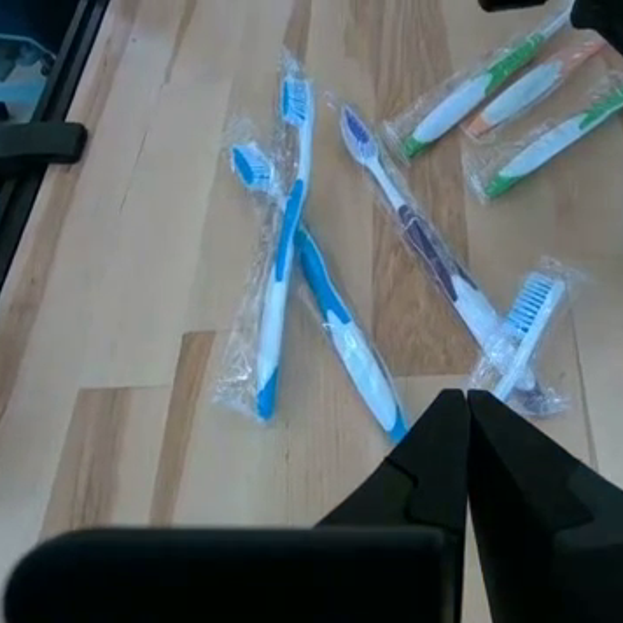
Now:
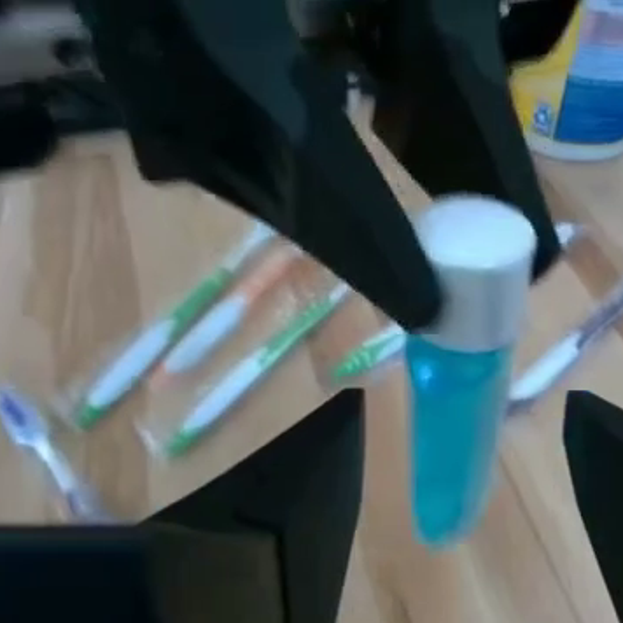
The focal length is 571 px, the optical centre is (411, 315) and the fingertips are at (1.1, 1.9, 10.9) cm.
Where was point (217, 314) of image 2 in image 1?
[533, 76]
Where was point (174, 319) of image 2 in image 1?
[490, 74]
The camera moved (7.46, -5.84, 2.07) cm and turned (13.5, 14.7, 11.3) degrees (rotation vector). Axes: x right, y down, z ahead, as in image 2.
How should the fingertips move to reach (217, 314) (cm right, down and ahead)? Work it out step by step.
Match in image 1: (533, 76)
Lens distortion: small
Corrected for the turn = (533, 76) rotated by (-13.5, -14.7, -11.3) degrees = (349, 221)
Shift in x = 349 − 217 = 132 px
Pixels from centre = 349 − 411 = -62 px
Depth = (focal length × move right − pixels from centre × move ahead) / shift = (571 × 7.46 − (-62) × 2.07) / 132 = (4259.66 − (-128.34)) / 132 = 4388 / 132 = 33.2 cm
Right of the camera = (x − centre x) × depth / focal length = (217 − 411) × 33.2 / 571 = -11.3 cm
Down from the camera = (y − centre y) × depth / focal length = (314 − 315) × 33.2 / 571 = -0.1 cm
From the fingertips = (right, down, depth) − fingertips = (-11.3, -0.1, 33.2) − (1.1, 1.9, 10.9) = (-12.4, -2.0, 22.3) cm
Is that point where the fingertips would close? no
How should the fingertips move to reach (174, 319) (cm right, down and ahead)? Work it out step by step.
Match in image 1: (490, 74)
Lens distortion: small
Corrected for the turn = (490, 74) rotated by (-13.5, -14.7, -11.3) degrees = (309, 224)
Shift in x = 309 − 174 = 135 px
Pixels from centre = 309 − 411 = -102 px
Depth = (focal length × move right − pixels from centre × move ahead) / shift = (571 × 7.46 − (-102) × 2.07) / 135 = (4259.66 − (-211.14)) / 135 = 4470.8 / 135 = 33.1 cm
Right of the camera = (x − centre x) × depth / focal length = (174 − 411) × 33.1 / 571 = -13.7 cm
Down from the camera = (y − centre y) × depth / focal length = (319 − 315) × 33.1 / 571 = 0.2 cm
From the fingertips = (right, down, depth) − fingertips = (-13.7, 0.2, 33.1) − (1.1, 1.9, 10.9) = (-14.8, -1.7, 22.2) cm
Is that point where the fingertips would close? no
